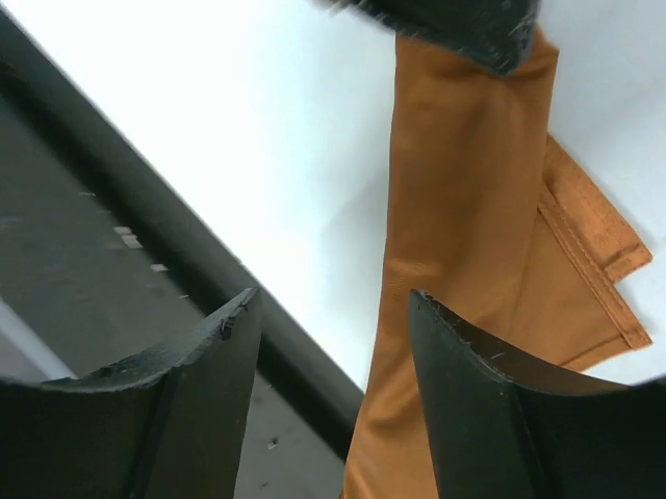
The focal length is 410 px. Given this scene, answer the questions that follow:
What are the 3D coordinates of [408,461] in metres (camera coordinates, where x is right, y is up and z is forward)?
(0.040, -0.116, 0.221)

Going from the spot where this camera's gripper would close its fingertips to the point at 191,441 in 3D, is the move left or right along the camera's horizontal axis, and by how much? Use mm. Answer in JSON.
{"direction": "left", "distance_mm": 27}

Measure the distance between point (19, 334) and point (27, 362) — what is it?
2.3 cm

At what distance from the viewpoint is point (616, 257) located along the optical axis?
0.19 m

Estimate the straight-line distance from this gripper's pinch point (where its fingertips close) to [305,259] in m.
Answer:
0.08

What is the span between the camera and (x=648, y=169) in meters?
0.17

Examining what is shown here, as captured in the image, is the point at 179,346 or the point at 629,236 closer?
the point at 179,346

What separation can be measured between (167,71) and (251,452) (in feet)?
0.77

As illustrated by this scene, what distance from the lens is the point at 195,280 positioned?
247 mm

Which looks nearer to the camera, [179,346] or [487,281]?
[179,346]

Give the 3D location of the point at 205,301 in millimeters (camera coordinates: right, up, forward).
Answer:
(-78, -33, 248)

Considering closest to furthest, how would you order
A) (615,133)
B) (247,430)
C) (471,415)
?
(471,415)
(615,133)
(247,430)

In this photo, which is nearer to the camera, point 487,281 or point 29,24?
point 487,281

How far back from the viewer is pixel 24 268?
0.879ft

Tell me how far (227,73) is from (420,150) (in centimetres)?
10.4

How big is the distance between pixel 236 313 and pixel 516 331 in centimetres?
14.9

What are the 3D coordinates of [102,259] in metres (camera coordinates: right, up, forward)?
(-0.143, -0.007, 0.253)

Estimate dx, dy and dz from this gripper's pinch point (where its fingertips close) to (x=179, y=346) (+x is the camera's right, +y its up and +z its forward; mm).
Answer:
(-34, -6, -56)

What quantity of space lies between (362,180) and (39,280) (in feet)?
0.73

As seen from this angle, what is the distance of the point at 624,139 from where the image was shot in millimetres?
174

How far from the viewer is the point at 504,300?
0.630ft

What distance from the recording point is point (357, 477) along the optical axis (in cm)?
23.6

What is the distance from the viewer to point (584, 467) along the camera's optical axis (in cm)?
4.9

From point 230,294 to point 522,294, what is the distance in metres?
0.16

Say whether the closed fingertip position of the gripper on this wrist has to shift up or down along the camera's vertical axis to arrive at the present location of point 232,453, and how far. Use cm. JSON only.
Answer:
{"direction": "down", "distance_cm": 3.9}

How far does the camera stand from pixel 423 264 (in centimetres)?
19.5

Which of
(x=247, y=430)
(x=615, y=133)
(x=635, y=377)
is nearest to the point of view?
(x=615, y=133)
